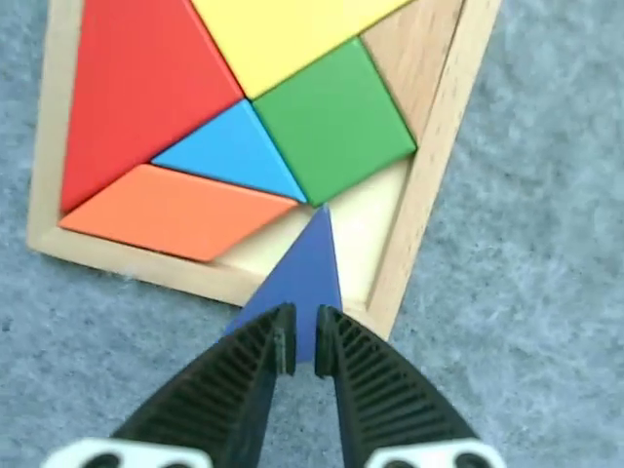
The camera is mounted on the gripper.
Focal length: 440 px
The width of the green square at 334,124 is 35 mm.
